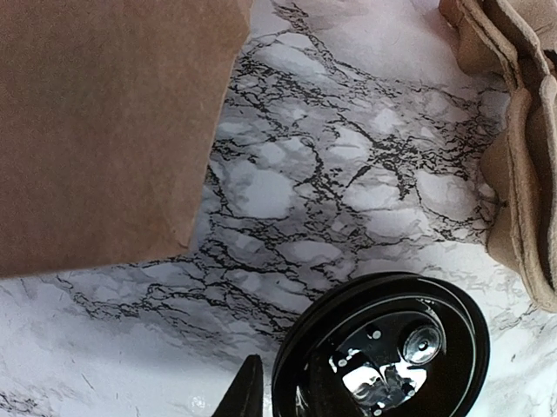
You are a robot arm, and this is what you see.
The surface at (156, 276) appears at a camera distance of 0.117 m.
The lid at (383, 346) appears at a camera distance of 0.106 m.
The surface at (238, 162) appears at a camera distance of 0.124 m.
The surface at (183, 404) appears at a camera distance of 0.112 m.
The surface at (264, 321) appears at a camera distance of 0.119 m.
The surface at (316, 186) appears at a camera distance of 0.126 m.
